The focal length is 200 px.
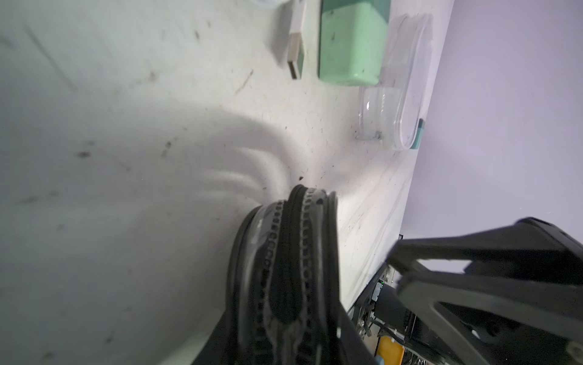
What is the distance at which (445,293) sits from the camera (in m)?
0.093

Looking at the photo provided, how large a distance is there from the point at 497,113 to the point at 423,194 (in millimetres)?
254

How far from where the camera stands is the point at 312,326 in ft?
0.199

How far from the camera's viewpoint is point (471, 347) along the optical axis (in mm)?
99

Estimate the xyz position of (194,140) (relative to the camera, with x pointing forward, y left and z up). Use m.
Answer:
(0.072, 0.033, 0.013)

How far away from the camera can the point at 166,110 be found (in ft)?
0.208

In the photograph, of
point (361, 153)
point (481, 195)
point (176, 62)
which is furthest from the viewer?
point (481, 195)

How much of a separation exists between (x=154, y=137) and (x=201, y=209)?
30 millimetres

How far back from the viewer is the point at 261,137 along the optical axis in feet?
0.318

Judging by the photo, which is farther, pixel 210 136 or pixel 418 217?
pixel 418 217

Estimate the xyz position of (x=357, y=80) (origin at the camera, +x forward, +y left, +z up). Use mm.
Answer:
(113, -39, 51)

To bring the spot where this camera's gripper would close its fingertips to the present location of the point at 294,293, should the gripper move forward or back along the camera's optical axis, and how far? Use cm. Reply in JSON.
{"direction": "back", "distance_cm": 3.2}

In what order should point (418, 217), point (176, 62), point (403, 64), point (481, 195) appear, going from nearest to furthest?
1. point (176, 62)
2. point (403, 64)
3. point (481, 195)
4. point (418, 217)

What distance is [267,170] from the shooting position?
0.106 metres

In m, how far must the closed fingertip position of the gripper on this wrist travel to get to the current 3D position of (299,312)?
0.036

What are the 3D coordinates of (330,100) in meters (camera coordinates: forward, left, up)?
(0.141, -0.030, 0.051)

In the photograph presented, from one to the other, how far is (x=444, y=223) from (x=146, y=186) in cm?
73.6

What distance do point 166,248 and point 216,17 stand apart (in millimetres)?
77

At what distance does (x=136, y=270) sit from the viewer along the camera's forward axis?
67mm

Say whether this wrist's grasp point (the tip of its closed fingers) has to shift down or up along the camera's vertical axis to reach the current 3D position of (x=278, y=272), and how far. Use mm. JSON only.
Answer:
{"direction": "up", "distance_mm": 22}

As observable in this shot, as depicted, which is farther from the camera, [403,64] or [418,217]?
[418,217]

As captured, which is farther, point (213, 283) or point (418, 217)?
point (418, 217)

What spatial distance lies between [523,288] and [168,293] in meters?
0.146

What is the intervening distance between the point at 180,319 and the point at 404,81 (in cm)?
19.4

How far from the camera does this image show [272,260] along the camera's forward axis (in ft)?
0.225

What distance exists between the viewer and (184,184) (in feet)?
0.239

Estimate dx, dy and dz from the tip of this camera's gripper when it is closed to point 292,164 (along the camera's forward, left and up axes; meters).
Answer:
(0.025, -0.003, 0.059)
